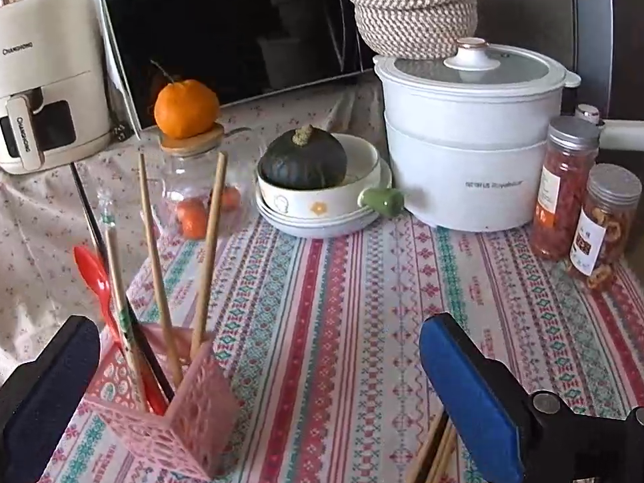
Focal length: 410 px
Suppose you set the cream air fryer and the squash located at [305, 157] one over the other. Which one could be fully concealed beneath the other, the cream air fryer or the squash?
The squash.

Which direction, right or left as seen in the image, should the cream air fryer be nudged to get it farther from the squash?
Left.

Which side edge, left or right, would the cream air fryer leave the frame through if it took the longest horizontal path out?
Right.

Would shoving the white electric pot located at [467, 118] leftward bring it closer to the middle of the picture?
Yes.

